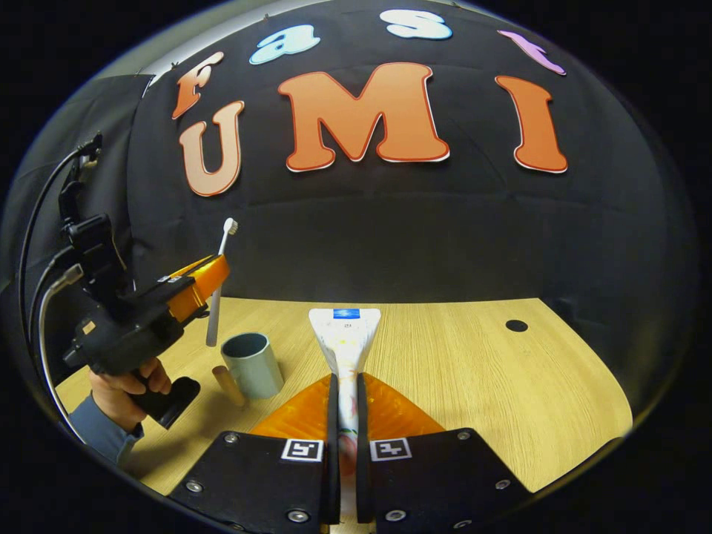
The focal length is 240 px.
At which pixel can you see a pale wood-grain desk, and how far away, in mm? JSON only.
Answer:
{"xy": [460, 371], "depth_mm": 307}

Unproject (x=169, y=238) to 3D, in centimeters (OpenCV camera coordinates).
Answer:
(-67.6, -12.6, 66.7)

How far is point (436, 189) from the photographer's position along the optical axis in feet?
1.467

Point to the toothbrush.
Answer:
[213, 322]

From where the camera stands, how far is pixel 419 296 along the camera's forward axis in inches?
21.70

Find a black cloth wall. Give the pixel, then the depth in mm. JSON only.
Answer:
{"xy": [423, 237], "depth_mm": 497}

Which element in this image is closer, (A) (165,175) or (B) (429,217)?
(B) (429,217)

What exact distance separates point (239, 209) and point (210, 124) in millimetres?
346

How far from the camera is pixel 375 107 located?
395mm

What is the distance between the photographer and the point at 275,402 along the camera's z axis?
0.904 ft

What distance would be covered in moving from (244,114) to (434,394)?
0.800 meters

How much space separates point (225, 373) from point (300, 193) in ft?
1.472

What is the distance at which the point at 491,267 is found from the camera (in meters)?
0.481

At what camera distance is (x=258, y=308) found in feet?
1.963

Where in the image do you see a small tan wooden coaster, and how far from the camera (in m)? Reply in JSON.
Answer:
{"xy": [228, 384], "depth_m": 0.241}

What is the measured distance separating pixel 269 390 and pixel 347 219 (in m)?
0.412

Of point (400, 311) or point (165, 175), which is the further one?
point (165, 175)

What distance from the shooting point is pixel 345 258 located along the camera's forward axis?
1.839ft

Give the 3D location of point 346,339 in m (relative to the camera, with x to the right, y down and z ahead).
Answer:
(-0.006, 0.053, 0.147)

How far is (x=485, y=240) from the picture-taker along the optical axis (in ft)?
1.517

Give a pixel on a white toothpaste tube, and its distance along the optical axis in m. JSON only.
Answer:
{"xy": [345, 337], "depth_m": 0.148}

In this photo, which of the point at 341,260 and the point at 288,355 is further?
the point at 341,260

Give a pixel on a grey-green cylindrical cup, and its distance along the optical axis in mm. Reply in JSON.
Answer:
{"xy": [252, 365], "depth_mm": 260}
